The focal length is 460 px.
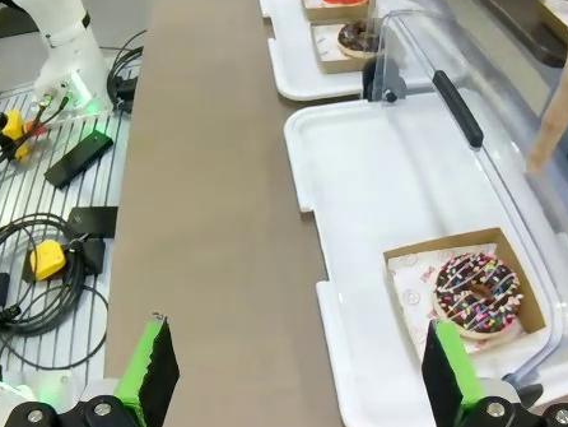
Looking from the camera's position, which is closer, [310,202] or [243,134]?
[310,202]

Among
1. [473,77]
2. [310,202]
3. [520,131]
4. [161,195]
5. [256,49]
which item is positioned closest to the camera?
[520,131]

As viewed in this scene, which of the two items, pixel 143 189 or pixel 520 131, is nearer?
pixel 520 131

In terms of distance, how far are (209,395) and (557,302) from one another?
1.078 ft

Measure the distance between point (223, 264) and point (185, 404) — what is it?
16.8cm

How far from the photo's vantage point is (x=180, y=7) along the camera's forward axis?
0.953m

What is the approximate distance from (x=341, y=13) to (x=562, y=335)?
2.392 ft

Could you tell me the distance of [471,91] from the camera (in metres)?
0.409

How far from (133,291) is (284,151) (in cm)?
27.6

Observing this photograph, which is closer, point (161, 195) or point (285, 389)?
point (285, 389)

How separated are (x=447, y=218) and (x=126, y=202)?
41.6 centimetres

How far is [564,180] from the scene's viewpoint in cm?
34.0

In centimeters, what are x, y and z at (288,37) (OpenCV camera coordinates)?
(0.9, -32.0, 80.2)

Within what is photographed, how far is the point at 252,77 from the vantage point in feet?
2.452

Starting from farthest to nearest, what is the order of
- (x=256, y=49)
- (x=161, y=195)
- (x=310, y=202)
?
(x=256, y=49)
(x=161, y=195)
(x=310, y=202)

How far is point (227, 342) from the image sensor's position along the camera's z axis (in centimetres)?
47.0

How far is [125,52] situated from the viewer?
1083 millimetres

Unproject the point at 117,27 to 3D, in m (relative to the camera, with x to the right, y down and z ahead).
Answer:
(-1.047, -1.169, 2.623)

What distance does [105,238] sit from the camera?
2.437ft

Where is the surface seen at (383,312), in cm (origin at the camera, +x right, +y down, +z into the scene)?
(10.4, 10.3, 46.6)

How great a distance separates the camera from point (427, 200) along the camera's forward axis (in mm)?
552

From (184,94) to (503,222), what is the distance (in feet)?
1.737

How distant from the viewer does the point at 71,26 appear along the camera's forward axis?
837mm
